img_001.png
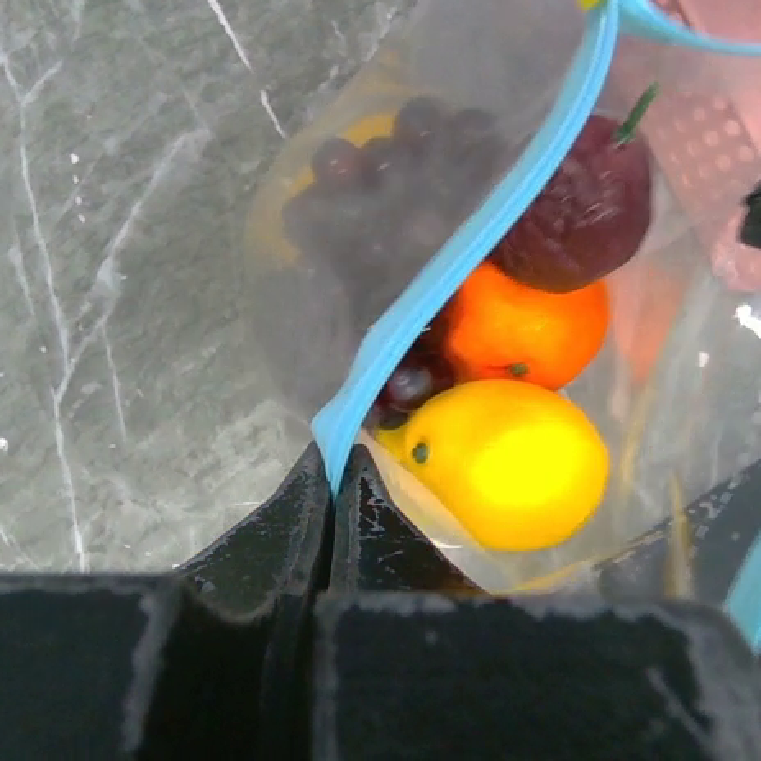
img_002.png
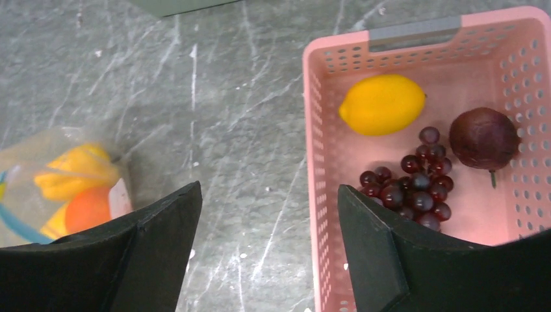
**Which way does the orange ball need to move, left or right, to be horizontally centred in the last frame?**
right

